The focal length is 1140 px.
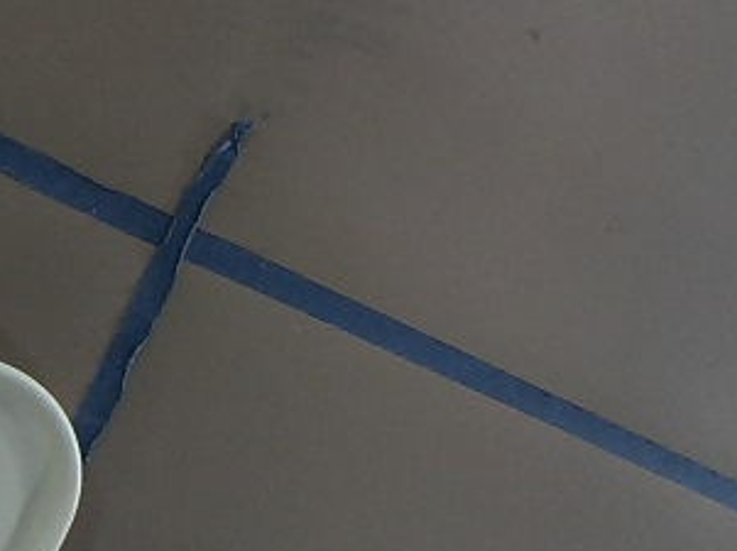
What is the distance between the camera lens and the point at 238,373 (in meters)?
0.342

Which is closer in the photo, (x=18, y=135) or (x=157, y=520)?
(x=18, y=135)

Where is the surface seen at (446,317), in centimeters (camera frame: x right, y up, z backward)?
(2.5, -1.3, -36.8)

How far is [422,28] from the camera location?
0.356m

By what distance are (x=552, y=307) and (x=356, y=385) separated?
75mm

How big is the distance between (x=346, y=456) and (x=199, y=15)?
0.140 meters

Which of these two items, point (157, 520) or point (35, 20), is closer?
point (35, 20)

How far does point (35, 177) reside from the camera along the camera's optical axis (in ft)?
1.035

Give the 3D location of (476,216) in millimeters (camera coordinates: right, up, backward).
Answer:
(35, 19, -369)

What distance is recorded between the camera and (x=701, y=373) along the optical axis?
1.346 feet

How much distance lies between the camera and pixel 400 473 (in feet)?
1.198

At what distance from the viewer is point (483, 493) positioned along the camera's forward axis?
0.378m

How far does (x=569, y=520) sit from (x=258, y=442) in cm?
11.8

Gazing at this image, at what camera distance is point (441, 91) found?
36.1 centimetres

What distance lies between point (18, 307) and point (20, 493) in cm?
5.0

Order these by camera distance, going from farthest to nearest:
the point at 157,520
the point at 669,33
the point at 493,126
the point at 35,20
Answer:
the point at 669,33 → the point at 493,126 → the point at 157,520 → the point at 35,20

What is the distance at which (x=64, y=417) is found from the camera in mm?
322

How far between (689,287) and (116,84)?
21.2 cm

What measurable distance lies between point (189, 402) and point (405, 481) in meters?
0.076

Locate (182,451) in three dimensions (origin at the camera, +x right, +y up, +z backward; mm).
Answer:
(-54, -51, -337)

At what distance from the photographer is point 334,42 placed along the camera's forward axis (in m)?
0.345

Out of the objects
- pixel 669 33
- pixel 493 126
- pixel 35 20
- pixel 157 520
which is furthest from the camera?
pixel 669 33
